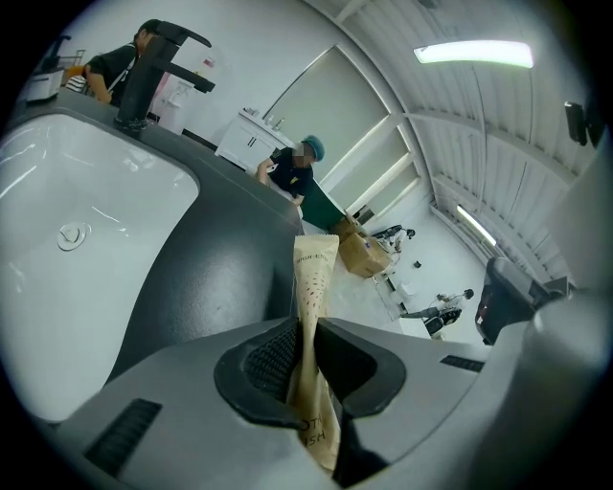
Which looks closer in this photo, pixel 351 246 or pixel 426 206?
pixel 351 246

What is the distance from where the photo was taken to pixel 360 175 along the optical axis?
2.85m

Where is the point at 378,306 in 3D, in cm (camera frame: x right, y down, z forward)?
(133.3, 116.0, 241.2)

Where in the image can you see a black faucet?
[144,67]

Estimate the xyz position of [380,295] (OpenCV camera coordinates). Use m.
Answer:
(1.603, 1.107, 2.862)

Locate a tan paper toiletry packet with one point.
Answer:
(312, 286)

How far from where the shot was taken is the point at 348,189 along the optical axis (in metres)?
3.03

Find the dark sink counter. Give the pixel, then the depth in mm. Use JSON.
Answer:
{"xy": [225, 277], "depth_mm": 138}

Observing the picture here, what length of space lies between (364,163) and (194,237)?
3304 mm

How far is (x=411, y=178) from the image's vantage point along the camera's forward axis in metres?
3.04

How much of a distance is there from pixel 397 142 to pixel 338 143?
1.35 m

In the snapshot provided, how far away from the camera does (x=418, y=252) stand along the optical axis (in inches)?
144.01

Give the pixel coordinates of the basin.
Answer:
(76, 219)

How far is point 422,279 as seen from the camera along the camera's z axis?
3341mm

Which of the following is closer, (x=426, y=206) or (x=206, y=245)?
(x=206, y=245)

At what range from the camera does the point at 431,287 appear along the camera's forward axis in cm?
311.1

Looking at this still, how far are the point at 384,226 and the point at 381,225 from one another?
4.41 inches

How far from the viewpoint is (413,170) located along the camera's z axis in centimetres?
289.5

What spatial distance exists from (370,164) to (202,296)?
134.95 inches

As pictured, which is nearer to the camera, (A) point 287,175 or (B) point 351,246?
(A) point 287,175

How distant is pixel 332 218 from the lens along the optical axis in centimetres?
267.7
